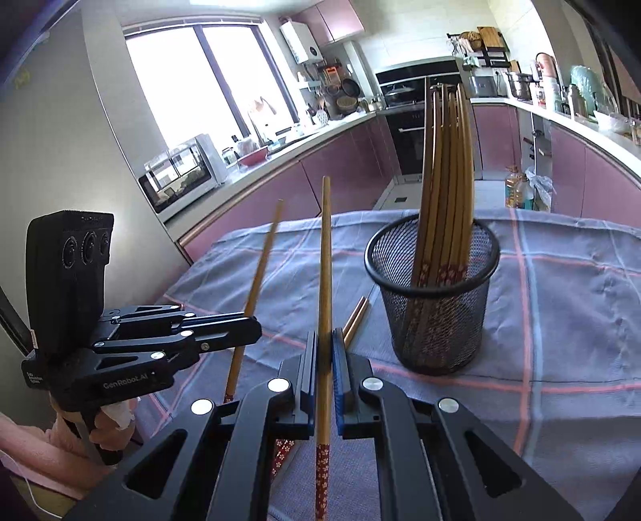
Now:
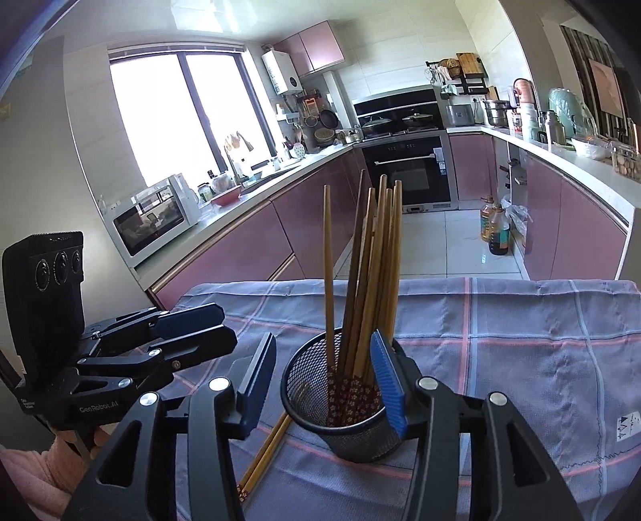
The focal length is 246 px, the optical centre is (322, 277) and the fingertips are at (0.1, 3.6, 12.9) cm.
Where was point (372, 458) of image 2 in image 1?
[451, 367]
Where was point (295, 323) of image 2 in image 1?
[345, 248]
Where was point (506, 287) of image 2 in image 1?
[548, 218]
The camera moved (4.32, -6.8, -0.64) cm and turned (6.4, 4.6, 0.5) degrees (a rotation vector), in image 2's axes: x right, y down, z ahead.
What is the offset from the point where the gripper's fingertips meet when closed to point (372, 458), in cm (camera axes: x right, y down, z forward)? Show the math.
Match in image 1: (451, 367)
Lens distortion: too large to triangulate
Depth ≈ 16.2 cm
Right of the camera ≈ 4.2 cm
Down from the camera ≈ 15.1 cm
From the fingertips = (right, down, depth) - fingertips = (4.2, 15.1, 16.2) - (0.1, 3.6, 12.9) = (4.1, 11.5, 3.3) cm
Between the fingers? no
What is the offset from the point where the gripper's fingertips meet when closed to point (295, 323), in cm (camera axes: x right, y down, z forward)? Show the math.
Match in image 1: (345, 248)
Lens distortion: small
Without the rotation = (345, 248) rotated by (-6.4, -4.6, -0.5) degrees = (325, 276)
Parallax in y = 276 - 323 = -47 px
Pixels from centre = 276 - 277 = -1 px
Depth = (focal length · move down - pixels from centre · move ahead) / parallax = (246 · (-6.8) - (-1) · (-0.64)) / (-47) = (-1672.8 - 0.64) / (-47) = -1673.44 / (-47) = 35.6 cm
Right of the camera = (x - centre x) · depth / focal length = (295 - 322) · 35.6 / 246 = -3.9 cm
Down from the camera = (y - centre y) · depth / focal length = (323 - 277) · 35.6 / 246 = 6.7 cm
From the fingertips = (right, down, depth) - fingertips = (-3.9, 6.7, 35.6) - (0.1, 3.6, 12.9) = (-4.0, 3.1, 22.7) cm
Between the fingers? no
